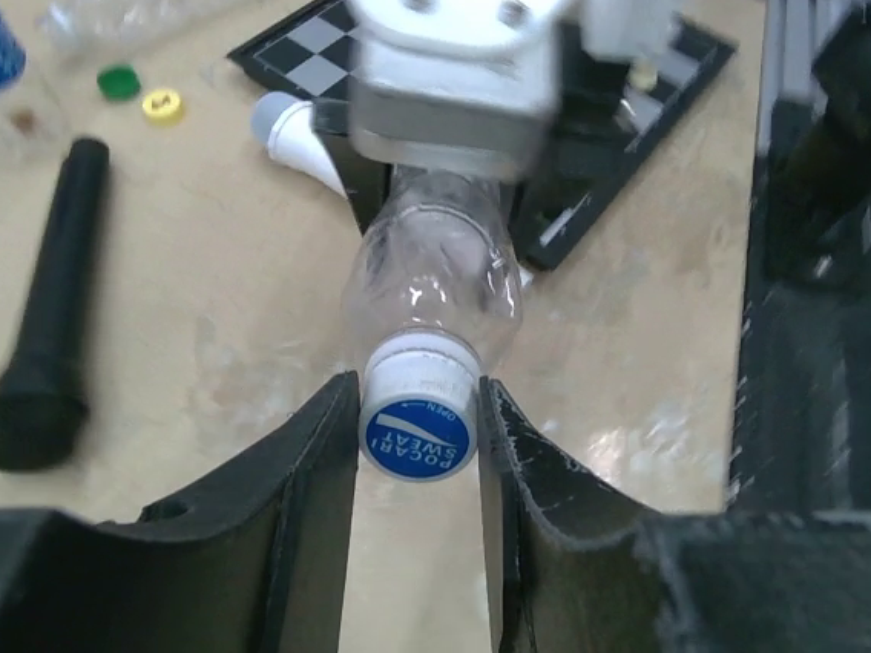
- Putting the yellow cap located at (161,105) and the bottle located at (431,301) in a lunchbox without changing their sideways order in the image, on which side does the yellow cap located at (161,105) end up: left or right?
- left
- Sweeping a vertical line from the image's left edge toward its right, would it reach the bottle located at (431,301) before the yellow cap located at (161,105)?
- no
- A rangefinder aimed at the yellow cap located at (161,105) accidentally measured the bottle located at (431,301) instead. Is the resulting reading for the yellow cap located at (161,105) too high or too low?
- too low
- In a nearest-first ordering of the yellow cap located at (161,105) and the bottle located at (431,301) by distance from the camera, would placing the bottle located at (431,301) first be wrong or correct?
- correct
